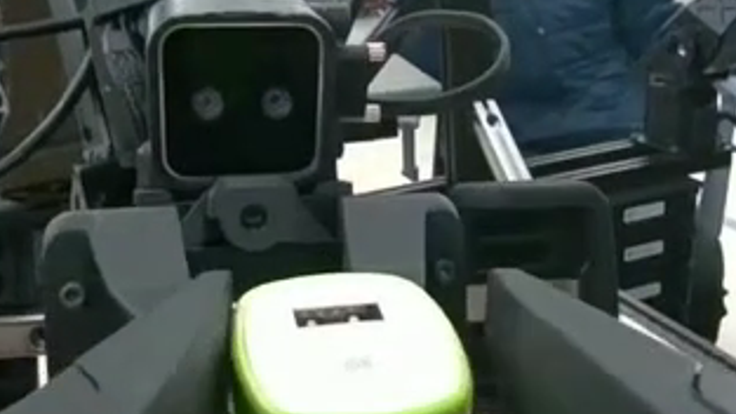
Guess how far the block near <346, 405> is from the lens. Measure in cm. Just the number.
7.8
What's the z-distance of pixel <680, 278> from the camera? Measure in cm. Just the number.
78.5
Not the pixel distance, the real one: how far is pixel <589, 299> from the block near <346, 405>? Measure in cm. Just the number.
13.3
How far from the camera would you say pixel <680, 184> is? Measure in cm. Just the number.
75.7
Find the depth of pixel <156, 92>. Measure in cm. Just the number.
18.1
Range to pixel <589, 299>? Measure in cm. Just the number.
19.9
